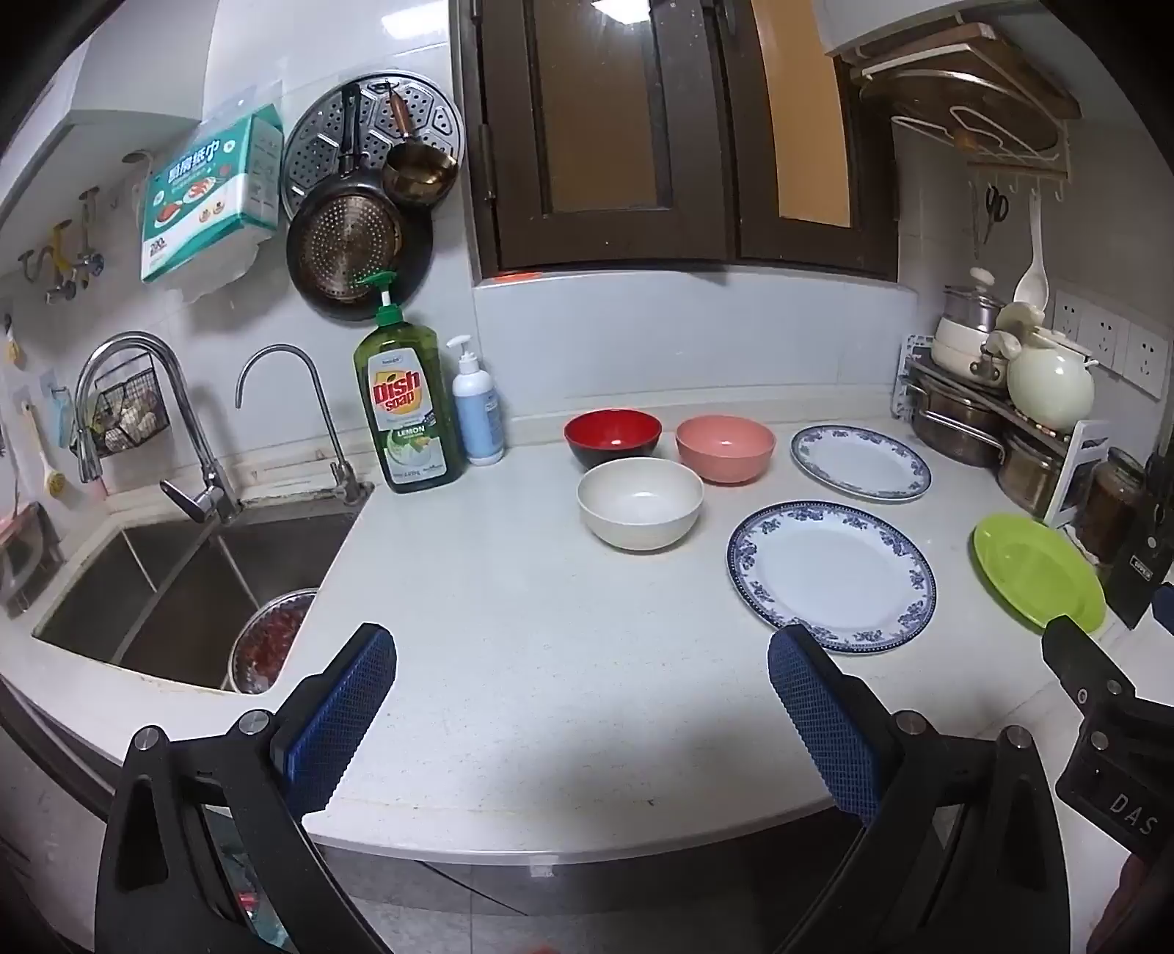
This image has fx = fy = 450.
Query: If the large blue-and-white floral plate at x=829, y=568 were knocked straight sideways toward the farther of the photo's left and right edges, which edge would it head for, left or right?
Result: left
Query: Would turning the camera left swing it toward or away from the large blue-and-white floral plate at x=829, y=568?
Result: away from
